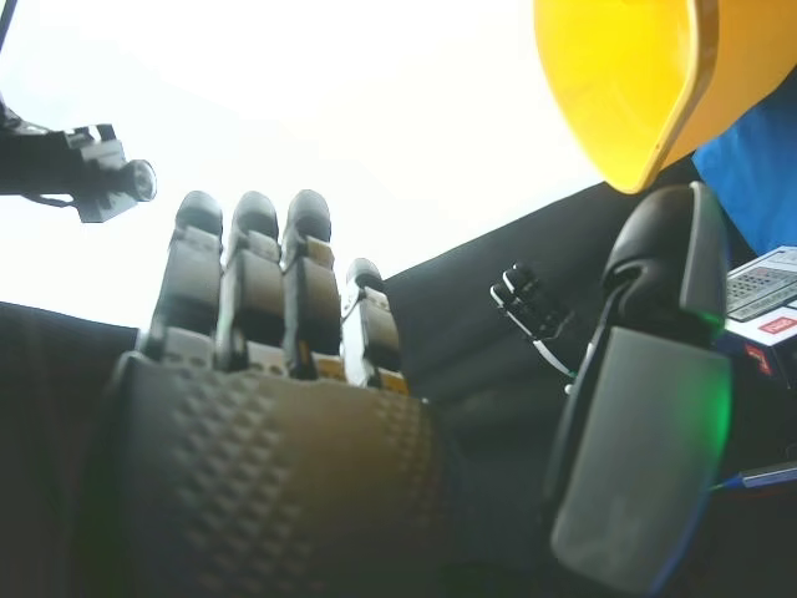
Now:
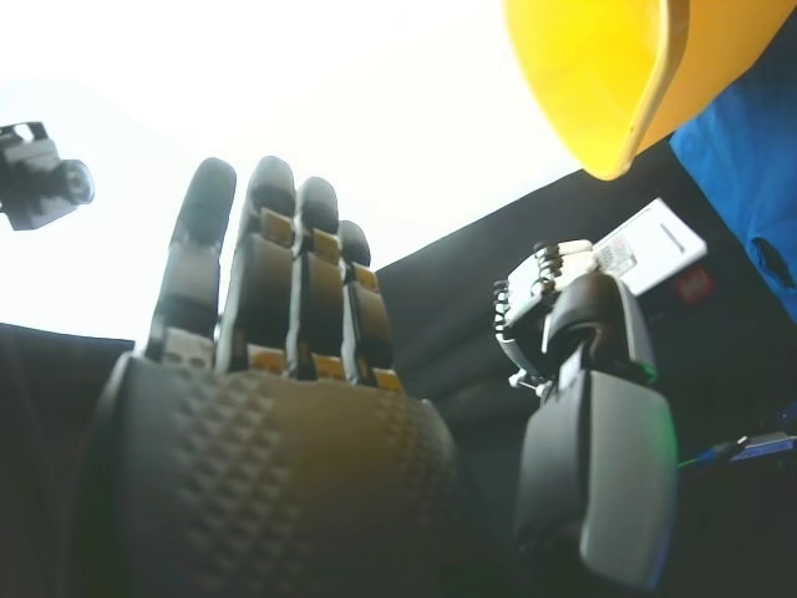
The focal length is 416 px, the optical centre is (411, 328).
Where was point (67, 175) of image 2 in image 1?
[135, 173]
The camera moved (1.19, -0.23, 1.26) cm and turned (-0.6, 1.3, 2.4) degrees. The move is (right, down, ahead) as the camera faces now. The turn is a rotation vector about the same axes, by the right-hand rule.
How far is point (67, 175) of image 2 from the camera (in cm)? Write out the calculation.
In image 1: (135, 173)
Lens distortion: too large to triangulate
Depth by eye ≈ 17.7 cm
